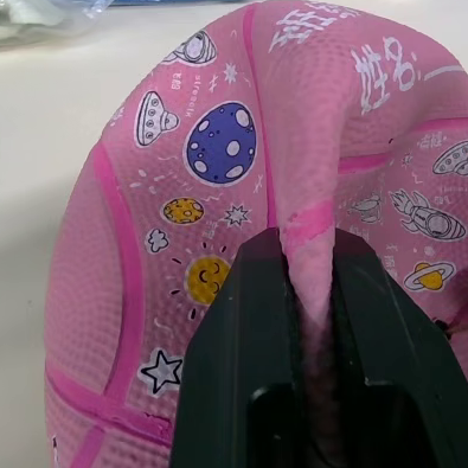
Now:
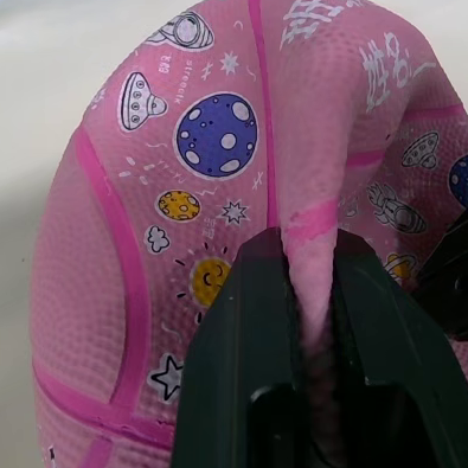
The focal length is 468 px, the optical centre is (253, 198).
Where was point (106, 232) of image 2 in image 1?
moved
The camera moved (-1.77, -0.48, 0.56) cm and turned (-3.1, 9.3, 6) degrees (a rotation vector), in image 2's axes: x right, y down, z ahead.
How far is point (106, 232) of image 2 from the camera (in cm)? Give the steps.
Match in image 1: it moved, so can't triangulate
Depth ≈ 10.2 cm
